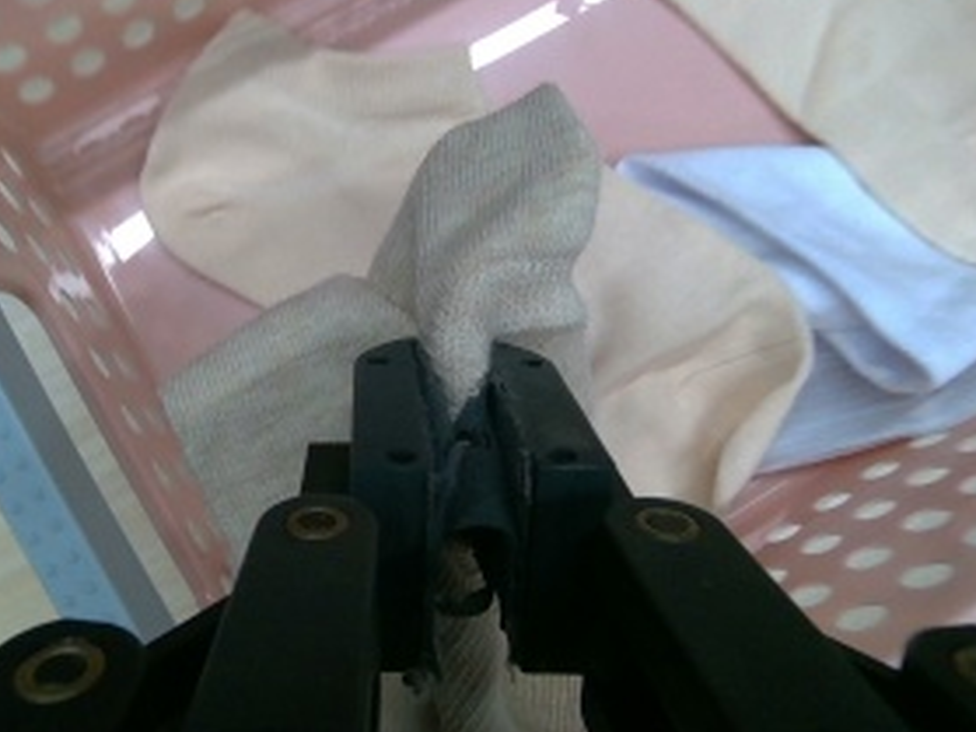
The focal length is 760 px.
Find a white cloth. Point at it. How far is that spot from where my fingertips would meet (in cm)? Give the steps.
Where the fingertips would meet: at (449, 418), depth ≈ 11.4 cm
White cloth: at (939, 327), depth ≈ 18.0 cm
Ahead = object depth − fingertip depth = 18.0 − 11.4 = 6.6 cm
Right of the fingertips ≈ 12.3 cm
Down from the fingertips ≈ -1.7 cm
Total distance = √(ahead² + right² + down²) = √(6.6² + 12.3² + (-1.7)²) = 14.1 cm
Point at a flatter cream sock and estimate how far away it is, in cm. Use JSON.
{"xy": [918, 47], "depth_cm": 21.7}
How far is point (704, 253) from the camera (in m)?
0.187
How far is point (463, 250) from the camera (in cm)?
12.8
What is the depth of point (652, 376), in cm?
18.9
